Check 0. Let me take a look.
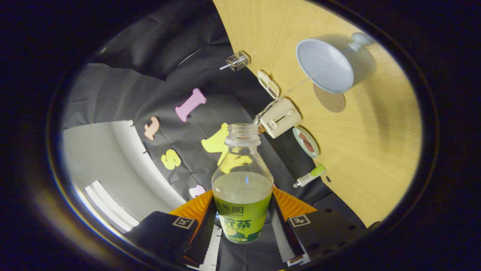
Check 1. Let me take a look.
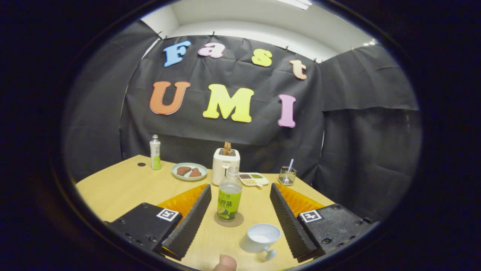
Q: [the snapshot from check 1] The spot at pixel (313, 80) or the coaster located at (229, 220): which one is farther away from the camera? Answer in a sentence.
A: Given the spot at pixel (313, 80) and the coaster located at (229, 220), the farther one from the lens is the spot at pixel (313, 80).
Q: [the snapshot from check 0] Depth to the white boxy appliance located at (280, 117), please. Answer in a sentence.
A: The white boxy appliance located at (280, 117) is at a depth of 458 mm.
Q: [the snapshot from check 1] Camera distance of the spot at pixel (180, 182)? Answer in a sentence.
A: From the lens, the spot at pixel (180, 182) is about 481 mm away.
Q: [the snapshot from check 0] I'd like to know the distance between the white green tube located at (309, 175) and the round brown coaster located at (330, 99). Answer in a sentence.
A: The distance separating the white green tube located at (309, 175) and the round brown coaster located at (330, 99) is roughly 486 mm.
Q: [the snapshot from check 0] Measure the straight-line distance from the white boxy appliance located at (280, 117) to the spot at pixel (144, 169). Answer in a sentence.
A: A string stretched from the white boxy appliance located at (280, 117) to the spot at pixel (144, 169) would measure 1596 mm.
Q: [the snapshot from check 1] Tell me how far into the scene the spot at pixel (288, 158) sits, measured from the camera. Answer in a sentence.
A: From the lens, the spot at pixel (288, 158) is about 936 mm away.
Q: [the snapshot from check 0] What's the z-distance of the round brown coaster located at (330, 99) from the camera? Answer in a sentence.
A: From the lens, the round brown coaster located at (330, 99) is about 254 mm away.
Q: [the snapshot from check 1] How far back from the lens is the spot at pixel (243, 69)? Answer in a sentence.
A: From where the picture was taken, the spot at pixel (243, 69) is about 859 mm away.
